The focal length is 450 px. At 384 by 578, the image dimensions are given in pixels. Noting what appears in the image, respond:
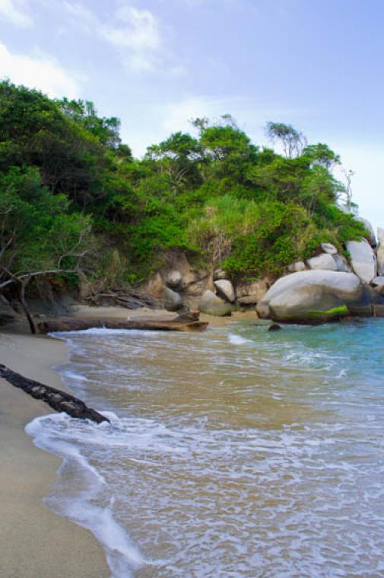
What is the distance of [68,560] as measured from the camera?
204 cm

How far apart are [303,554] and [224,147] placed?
95.6 feet

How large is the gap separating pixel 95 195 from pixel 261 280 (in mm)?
9125

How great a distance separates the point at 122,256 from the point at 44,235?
1022 cm

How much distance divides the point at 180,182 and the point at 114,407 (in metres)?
27.1

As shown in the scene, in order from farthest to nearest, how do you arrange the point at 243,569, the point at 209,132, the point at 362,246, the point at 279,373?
the point at 209,132
the point at 362,246
the point at 279,373
the point at 243,569

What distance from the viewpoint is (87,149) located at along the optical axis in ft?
66.6

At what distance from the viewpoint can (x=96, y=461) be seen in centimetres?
334

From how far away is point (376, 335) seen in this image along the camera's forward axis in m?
13.3

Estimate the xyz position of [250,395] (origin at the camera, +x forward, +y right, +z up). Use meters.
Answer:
(5.87, 0.77, -1.39)

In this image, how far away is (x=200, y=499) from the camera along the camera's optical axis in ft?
9.45

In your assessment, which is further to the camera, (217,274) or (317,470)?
(217,274)

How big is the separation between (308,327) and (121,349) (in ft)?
26.6

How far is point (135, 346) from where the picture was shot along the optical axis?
10113mm

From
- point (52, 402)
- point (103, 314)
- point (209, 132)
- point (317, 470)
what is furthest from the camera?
point (209, 132)

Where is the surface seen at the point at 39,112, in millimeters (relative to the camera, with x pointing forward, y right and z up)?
(15987, -5455, 6297)

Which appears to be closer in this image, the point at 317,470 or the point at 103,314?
the point at 317,470

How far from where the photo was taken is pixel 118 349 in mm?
9526

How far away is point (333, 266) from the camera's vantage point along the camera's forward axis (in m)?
21.7

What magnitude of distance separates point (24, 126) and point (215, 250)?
10809mm

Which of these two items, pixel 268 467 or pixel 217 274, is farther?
pixel 217 274

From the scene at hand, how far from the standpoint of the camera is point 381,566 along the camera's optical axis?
88.5 inches

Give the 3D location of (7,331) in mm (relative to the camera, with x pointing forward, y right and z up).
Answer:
(11076, -4568, -1052)
